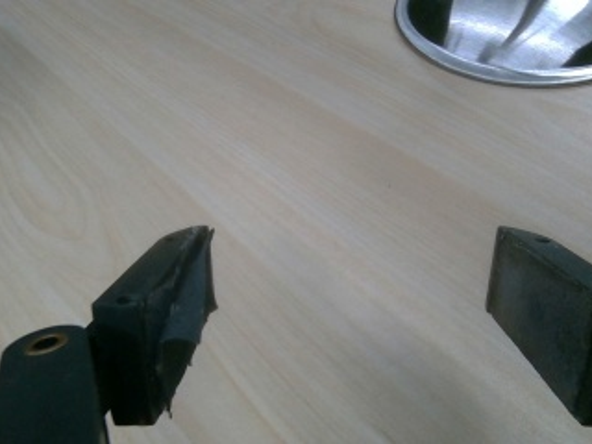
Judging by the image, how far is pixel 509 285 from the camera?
0.090 meters

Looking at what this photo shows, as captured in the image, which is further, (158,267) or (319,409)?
(319,409)

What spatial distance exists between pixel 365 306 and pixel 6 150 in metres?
0.213

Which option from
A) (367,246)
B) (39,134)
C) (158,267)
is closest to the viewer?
(158,267)

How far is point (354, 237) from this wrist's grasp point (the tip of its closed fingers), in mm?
48

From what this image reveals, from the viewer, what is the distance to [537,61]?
195 millimetres

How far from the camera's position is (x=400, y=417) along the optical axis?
121mm

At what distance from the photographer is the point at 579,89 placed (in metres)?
0.185

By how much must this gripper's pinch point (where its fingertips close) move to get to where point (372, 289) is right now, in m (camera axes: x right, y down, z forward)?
(0.014, 0.018, 0.034)

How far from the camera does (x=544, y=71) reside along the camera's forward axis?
0.190m

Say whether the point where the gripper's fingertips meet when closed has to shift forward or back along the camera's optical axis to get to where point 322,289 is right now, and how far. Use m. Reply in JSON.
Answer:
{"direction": "forward", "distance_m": 0.037}

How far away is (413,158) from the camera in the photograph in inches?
6.99

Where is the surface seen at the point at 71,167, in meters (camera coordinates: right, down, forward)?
(-0.114, -0.028, 0.209)

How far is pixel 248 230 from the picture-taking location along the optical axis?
6.66 inches

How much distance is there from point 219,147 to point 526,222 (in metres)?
0.141

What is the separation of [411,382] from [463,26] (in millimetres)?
193

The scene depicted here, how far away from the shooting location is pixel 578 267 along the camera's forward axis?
0.242ft

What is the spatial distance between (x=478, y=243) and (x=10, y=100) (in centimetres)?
27.9

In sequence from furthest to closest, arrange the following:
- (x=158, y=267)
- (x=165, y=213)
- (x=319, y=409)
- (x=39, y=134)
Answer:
(x=39, y=134)
(x=165, y=213)
(x=319, y=409)
(x=158, y=267)

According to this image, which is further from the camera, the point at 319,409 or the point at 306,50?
the point at 306,50

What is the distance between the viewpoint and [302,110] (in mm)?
207

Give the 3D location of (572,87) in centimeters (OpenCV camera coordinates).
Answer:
(13.3, -6.5, 18.6)

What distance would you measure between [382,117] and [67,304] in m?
0.160

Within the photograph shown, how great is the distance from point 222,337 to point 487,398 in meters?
0.089

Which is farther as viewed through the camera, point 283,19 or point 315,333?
point 283,19

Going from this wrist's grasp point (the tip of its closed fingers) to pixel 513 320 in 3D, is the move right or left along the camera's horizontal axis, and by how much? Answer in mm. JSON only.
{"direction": "right", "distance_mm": 35}

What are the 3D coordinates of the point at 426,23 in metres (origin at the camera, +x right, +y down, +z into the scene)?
(0.074, -0.113, 0.224)
